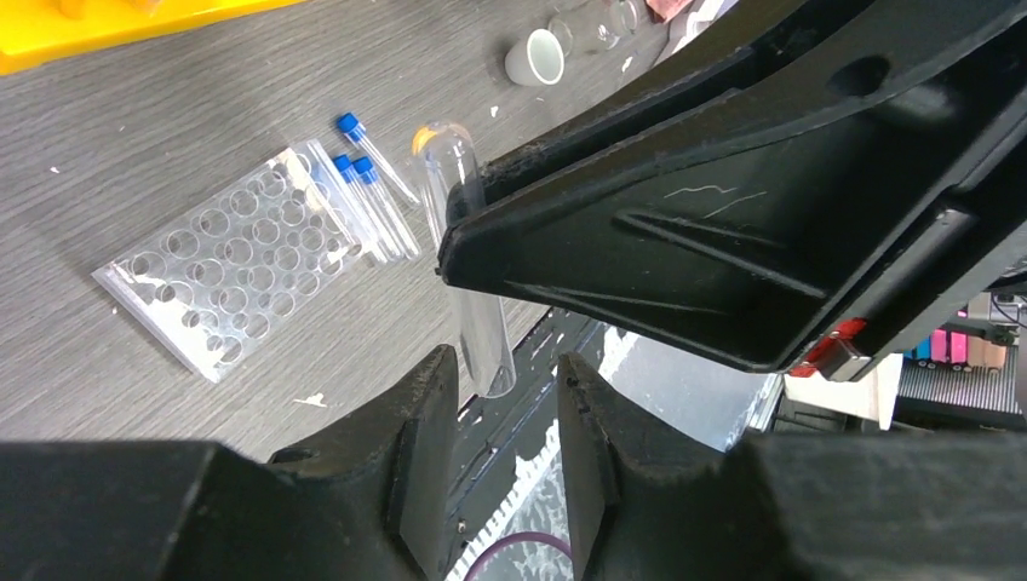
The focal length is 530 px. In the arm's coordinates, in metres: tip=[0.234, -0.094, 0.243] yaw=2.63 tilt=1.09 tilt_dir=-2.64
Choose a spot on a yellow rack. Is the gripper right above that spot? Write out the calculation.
Yellow rack: at (51, 29)
Where the gripper would land: (239, 318)
Offset right in the image: about -0.083 m
Offset up in the image: about 0.137 m
Image right, in the arm's axes = (cos(yaw), sin(yaw)) = (cos(2.63), sin(2.63)) = (-0.872, 0.490)
Image up, in the arm's axes = (-sin(yaw), cos(yaw)) = (-0.490, -0.872)
Move = offset right * image right + offset up * image up = -0.083 * (-0.872, 0.490) + 0.137 * (-0.490, -0.872) = (0.005, -0.160) m
Goal = tip + move = (0.234, -0.094) + (0.005, -0.160) = (0.239, -0.254) m
Length of the move = sqrt(0.005^2 + (-0.160)^2) = 0.160 m
Lined up (within 0.02 m)? 0.160 >= 0.02, so no
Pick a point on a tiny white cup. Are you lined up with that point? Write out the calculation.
Tiny white cup: at (533, 57)
Where the gripper would land: (239, 318)
Offset right in the image: about 0.231 m
Offset up in the image: about 0.216 m
Image right, in the arm's axes = (cos(yaw), sin(yaw)) = (cos(2.63), sin(2.63)) = (-0.872, 0.490)
Image up, in the arm's axes = (-sin(yaw), cos(yaw)) = (-0.490, -0.872)
Move = offset right * image right + offset up * image up = 0.231 * (-0.872, 0.490) + 0.216 * (-0.490, -0.872) = (-0.307, -0.075) m
Goal = tip + move = (0.234, -0.094) + (-0.307, -0.075) = (-0.073, -0.169) m
Length of the move = sqrt((-0.307)^2 + (-0.075)^2) = 0.316 m
Lined up (within 0.02 m)? 0.316 >= 0.02, so no
